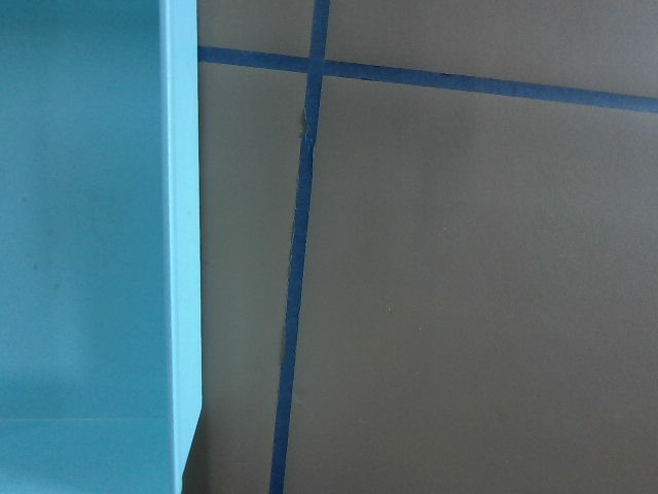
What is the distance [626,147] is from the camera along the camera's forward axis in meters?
0.343

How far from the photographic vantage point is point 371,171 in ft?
1.092

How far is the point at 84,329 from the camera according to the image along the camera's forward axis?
1.074 feet

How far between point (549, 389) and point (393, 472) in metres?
0.133

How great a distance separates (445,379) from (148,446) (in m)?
0.212

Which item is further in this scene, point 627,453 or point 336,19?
point 627,453

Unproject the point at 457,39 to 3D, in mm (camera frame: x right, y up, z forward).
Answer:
(87, 142, 328)

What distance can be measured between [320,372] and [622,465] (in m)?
0.248

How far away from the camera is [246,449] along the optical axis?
0.347m

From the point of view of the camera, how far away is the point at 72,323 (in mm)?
326

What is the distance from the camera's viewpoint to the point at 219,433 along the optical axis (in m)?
0.345

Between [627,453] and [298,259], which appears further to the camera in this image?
[627,453]

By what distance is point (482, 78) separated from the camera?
0.331 meters

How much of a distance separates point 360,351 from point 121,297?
0.561 ft

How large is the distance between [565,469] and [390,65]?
0.329m

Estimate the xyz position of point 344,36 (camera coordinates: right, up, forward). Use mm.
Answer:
(10, 142, 323)

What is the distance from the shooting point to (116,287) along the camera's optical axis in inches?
12.83

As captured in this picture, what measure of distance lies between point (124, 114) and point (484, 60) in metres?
0.248

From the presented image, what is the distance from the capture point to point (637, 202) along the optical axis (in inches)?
13.68

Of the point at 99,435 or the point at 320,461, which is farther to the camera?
the point at 320,461

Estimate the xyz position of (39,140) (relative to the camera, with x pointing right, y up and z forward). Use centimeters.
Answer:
(-19.2, 6.9, 31.4)
